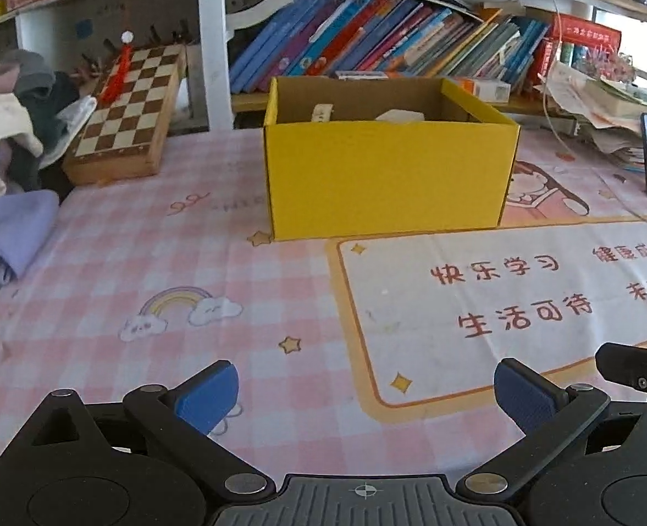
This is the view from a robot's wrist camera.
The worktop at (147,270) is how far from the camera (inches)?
Depth: 14.4 inches.
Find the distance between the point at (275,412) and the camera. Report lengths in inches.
9.8 inches, roughly.
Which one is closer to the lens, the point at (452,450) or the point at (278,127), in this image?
Closer: the point at (452,450)
